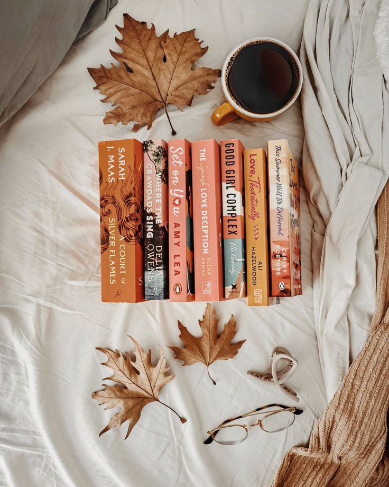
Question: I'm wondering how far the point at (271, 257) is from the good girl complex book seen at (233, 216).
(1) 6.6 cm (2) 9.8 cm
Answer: 1

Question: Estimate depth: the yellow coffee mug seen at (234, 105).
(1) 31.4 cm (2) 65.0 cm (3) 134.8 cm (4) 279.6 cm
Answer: 2

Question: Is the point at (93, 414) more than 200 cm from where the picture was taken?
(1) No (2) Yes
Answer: 1

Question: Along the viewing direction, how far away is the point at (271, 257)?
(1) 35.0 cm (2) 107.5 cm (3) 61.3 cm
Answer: 3

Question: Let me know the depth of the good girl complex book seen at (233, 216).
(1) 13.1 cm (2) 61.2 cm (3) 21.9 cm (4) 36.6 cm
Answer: 2

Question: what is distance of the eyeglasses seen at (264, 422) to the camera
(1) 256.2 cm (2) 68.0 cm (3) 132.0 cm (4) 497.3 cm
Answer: 2

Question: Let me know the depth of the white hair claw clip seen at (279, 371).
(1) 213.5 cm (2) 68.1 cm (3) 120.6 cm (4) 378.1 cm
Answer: 2

